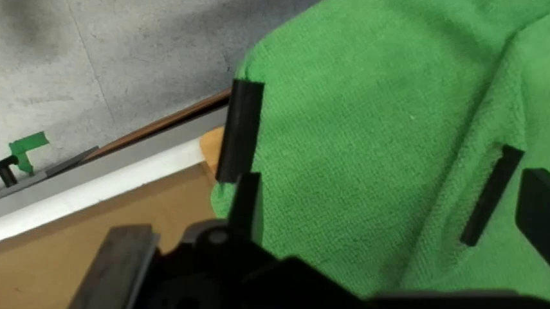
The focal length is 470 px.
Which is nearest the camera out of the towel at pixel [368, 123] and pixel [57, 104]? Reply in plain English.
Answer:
Out of the towel at pixel [368, 123] and pixel [57, 104], closest to the camera is the towel at pixel [368, 123].
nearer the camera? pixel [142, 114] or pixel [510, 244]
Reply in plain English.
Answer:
Weighing pixel [142, 114] against pixel [510, 244] for camera distance, the nearer is pixel [510, 244].
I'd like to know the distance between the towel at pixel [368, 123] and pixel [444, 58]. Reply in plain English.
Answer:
The segment joining the towel at pixel [368, 123] and pixel [444, 58] has a length of 1.8 inches.
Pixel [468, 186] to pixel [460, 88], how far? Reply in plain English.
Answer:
Measured point to point, pixel [468, 186] and pixel [460, 88] are 1.8 inches apart.
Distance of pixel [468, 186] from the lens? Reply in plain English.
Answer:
From where the picture was taken, pixel [468, 186] is about 8.5 inches away.
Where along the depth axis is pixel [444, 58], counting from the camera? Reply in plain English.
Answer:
Seen from the camera, pixel [444, 58] lies at a depth of 8.2 inches.
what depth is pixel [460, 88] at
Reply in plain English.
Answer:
As far as I can tell, pixel [460, 88] is 8.3 inches from the camera.
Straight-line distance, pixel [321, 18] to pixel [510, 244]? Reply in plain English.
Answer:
The distance separating pixel [321, 18] and pixel [510, 244] is roughly 5.6 inches.
